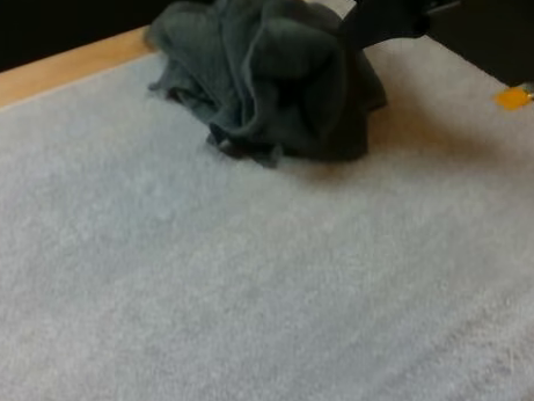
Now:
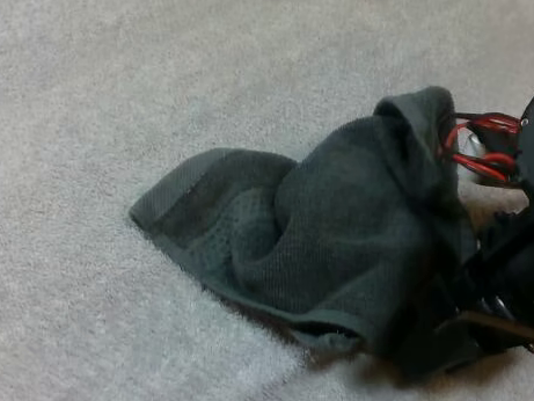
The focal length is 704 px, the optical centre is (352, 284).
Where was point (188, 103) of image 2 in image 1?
[236, 281]
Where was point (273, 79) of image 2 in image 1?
[312, 249]
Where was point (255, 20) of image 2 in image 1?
[292, 198]
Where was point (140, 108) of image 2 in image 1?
[194, 290]
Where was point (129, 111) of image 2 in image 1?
[184, 294]
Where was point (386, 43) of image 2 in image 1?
[413, 204]
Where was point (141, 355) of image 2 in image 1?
out of view
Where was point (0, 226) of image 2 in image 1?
out of view
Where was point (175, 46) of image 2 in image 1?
[222, 231]
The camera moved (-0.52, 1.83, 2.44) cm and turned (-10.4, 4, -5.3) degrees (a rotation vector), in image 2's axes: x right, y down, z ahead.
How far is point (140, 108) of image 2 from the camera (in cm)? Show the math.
In image 1: (194, 290)
Lens distortion: small
Corrected for the turn = (194, 290) rotated by (10.4, -4, 5.3) degrees = (144, 142)
Shift in y = 142 - 108 = 34 px
Pixels from centre = 142 - 284 = -142 px
Depth = (focal length * move down - pixels from centre * move ahead) / shift = (704 * 1.83 - (-142) * 2.44) / 34 = (1288.32 - (-346.48)) / 34 = 1634.8 / 34 = 48.1 cm
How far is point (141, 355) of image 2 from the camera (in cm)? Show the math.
In image 1: out of view, so can't triangulate
Depth by eye: about 40.4 cm
